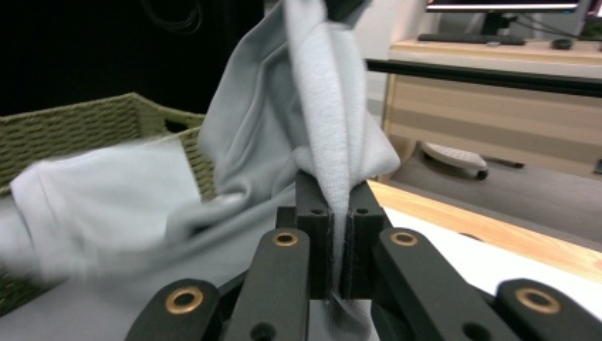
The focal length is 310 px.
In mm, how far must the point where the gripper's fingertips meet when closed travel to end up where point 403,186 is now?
1670

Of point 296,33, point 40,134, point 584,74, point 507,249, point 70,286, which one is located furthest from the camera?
point 584,74

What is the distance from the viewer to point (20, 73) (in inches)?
38.17

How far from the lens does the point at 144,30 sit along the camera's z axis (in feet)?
4.207

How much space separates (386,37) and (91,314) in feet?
4.525

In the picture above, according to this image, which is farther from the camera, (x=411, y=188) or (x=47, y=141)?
(x=411, y=188)

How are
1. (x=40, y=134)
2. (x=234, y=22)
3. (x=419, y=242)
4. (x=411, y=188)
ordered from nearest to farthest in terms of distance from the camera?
1. (x=419, y=242)
2. (x=40, y=134)
3. (x=234, y=22)
4. (x=411, y=188)

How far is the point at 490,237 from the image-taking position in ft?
1.408

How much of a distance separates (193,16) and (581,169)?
172.0 cm

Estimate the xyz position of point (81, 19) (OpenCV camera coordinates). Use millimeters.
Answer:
(-774, -540, 1084)

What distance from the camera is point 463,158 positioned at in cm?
175.7

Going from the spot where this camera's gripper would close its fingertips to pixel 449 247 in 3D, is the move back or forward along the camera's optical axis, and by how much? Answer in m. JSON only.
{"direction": "forward", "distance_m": 0.265}

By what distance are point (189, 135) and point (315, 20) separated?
0.347m

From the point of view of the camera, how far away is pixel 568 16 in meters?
1.420

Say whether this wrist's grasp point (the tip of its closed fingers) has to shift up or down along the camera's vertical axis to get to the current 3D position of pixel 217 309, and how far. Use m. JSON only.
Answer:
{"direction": "down", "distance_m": 0.017}

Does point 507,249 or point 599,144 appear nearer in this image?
point 507,249

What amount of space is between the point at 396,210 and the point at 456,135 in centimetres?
103.5

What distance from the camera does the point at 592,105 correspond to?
103.3 centimetres

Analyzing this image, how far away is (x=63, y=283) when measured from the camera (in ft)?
1.064

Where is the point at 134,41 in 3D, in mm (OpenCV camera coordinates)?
(-681, -532, 1258)

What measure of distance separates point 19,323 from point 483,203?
172.0 cm

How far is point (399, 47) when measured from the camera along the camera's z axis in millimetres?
1320

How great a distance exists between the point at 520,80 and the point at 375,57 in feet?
2.100

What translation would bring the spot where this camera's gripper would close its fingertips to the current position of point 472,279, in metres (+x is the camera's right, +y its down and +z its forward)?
(0.179, 0.109, 0.221)

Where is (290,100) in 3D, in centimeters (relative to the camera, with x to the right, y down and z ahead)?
(-0.4, -3.1, 13.5)

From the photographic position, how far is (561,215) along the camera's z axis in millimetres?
1456

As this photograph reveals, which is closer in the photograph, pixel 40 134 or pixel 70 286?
pixel 70 286
